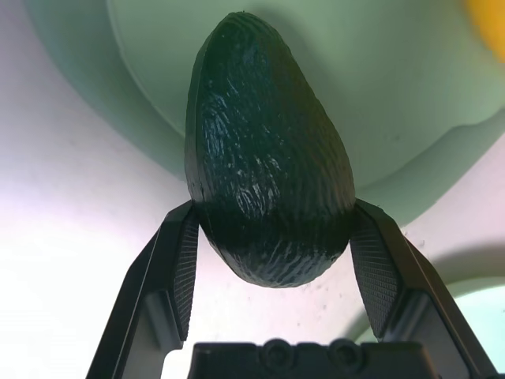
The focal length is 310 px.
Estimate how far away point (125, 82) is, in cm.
13.7
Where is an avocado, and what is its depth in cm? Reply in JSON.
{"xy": [269, 174], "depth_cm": 9.5}
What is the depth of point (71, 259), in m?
0.163
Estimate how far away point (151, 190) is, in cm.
15.4
